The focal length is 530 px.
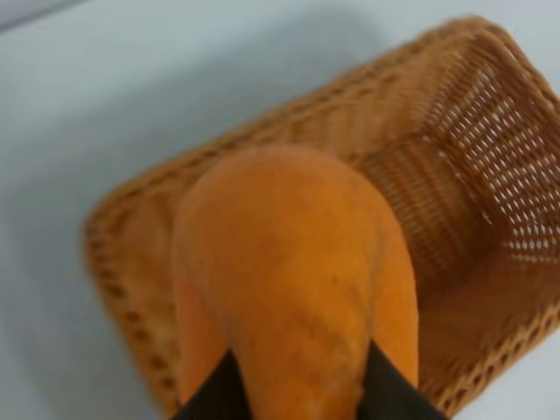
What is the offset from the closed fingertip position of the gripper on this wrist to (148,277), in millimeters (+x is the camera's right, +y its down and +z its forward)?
(-78, 5, 168)

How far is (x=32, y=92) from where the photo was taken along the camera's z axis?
375mm

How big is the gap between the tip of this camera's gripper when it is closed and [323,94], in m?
0.21

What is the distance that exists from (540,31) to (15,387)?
490mm

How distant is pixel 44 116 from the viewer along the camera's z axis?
14.59 inches

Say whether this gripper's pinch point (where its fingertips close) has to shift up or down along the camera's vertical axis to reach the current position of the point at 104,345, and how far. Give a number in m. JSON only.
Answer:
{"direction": "down", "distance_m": 0.051}

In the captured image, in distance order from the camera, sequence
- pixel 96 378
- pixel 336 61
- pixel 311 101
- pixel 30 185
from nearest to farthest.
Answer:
1. pixel 96 378
2. pixel 311 101
3. pixel 30 185
4. pixel 336 61

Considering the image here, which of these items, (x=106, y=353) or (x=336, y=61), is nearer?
(x=106, y=353)

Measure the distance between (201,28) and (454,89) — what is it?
0.644 feet

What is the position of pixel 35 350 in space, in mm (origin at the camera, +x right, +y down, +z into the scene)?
(-150, 82, 323)

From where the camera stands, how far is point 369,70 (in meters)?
0.32

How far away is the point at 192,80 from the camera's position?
40.0cm

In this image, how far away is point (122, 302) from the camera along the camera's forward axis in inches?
10.54

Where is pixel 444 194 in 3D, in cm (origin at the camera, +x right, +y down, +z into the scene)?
(11.8, -1.4, 39.1)

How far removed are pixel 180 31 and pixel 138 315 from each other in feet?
0.78

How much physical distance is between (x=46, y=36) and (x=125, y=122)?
8.8cm

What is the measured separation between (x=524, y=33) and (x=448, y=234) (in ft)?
0.70

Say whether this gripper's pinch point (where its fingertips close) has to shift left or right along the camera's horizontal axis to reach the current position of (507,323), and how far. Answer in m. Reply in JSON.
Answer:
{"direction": "right", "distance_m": 0.125}

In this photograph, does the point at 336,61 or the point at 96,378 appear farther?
the point at 336,61

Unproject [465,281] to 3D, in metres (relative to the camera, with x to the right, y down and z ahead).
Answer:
(0.127, 0.047, 0.373)

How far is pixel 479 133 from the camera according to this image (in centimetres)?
37.8

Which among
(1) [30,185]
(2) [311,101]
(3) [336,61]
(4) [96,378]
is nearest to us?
(4) [96,378]

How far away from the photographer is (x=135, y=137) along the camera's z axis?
1.239 feet

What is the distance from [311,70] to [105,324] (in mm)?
242

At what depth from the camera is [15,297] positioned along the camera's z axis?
1.084ft

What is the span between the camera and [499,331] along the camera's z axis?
0.994 feet
